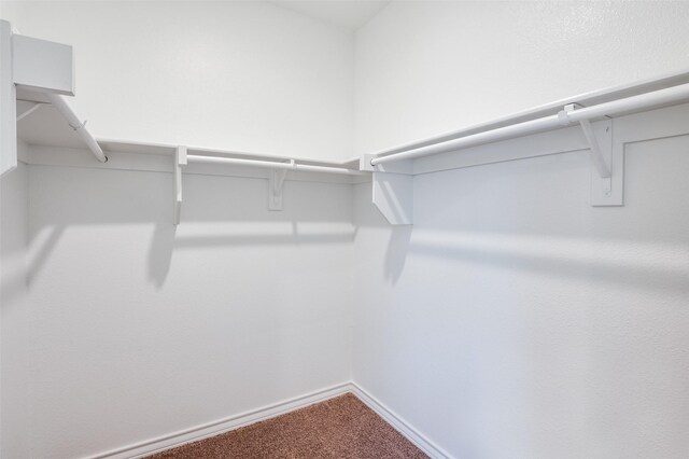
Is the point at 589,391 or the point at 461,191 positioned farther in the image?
the point at 461,191

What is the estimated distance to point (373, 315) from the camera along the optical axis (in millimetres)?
2004

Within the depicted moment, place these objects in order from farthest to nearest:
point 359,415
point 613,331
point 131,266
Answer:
point 359,415
point 131,266
point 613,331

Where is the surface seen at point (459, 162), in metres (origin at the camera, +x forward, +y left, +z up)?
(1.45, -0.50, 0.30)

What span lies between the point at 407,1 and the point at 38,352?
2377 mm

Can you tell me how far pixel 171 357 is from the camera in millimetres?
1648

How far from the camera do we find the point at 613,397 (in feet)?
3.26

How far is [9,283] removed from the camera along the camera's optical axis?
1.21m

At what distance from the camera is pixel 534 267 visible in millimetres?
1189

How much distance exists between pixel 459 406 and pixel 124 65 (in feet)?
7.09

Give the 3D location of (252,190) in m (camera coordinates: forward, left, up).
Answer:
(1.83, 0.51, 0.22)

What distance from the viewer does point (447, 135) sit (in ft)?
3.92

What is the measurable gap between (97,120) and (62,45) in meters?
0.97

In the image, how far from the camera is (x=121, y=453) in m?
1.54

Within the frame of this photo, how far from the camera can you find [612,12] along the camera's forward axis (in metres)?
0.98

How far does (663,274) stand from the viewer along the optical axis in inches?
35.4

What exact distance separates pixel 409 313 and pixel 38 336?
167 cm

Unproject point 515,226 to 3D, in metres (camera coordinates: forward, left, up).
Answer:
(1.25, -0.65, 0.01)

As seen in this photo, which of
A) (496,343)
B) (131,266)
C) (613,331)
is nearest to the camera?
(613,331)

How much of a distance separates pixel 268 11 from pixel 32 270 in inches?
67.7

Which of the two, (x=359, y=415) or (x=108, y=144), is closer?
(x=108, y=144)

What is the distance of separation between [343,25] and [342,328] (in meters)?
1.93

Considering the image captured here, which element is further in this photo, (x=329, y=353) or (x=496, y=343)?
(x=329, y=353)
